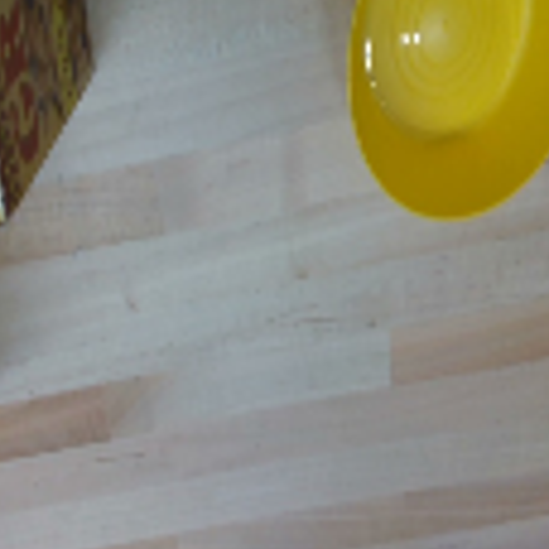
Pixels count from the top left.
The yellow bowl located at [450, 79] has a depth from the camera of thirty-three centimetres.
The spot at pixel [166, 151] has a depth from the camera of thirty-four centimetres.
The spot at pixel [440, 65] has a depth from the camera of thirty-three centimetres.
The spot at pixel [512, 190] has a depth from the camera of thirty-three centimetres.
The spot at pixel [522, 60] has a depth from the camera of thirty-three centimetres.
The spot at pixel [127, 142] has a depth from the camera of thirty-four centimetres.
